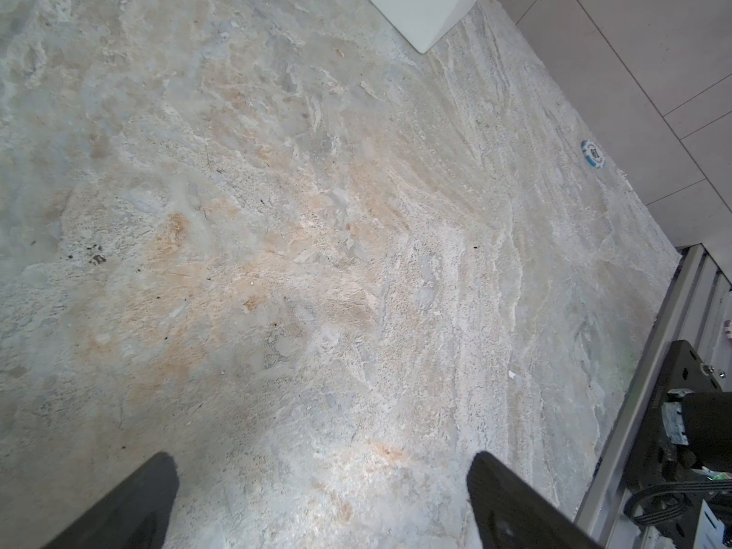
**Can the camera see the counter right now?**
yes

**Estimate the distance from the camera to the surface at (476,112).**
35.5 cm

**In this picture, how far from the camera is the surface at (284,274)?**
19.0 cm

